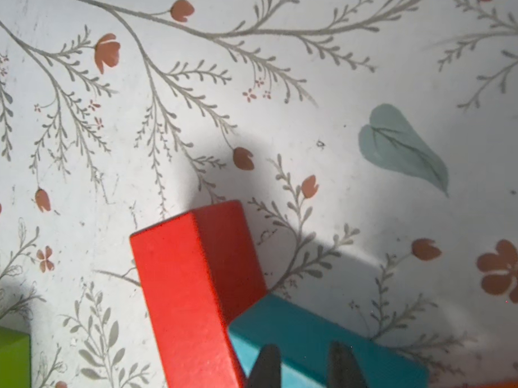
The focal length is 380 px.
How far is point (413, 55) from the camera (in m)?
0.12
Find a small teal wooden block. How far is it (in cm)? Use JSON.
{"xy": [277, 323], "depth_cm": 11.7}
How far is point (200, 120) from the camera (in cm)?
14.7
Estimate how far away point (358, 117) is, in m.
0.12
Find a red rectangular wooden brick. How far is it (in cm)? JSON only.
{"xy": [198, 267], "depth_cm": 11.4}
